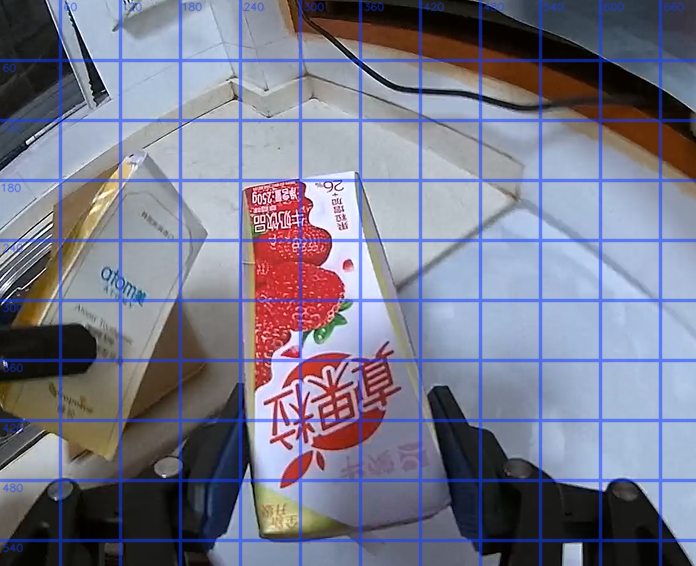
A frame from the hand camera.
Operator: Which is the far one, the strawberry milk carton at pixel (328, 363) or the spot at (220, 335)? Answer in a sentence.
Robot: The spot at (220, 335) is more distant.
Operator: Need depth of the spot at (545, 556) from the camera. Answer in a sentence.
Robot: The spot at (545, 556) sits about 4.8cm away.
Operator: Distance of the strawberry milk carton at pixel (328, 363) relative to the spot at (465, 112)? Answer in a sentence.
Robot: I get 33.3cm.
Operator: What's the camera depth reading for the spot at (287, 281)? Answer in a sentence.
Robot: That's 12.8cm.
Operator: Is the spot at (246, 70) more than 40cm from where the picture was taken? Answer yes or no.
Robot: yes
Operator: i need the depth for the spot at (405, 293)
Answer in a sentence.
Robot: The camera is 31.2cm from the spot at (405, 293).
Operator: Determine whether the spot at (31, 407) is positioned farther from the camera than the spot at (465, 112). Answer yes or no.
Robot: no
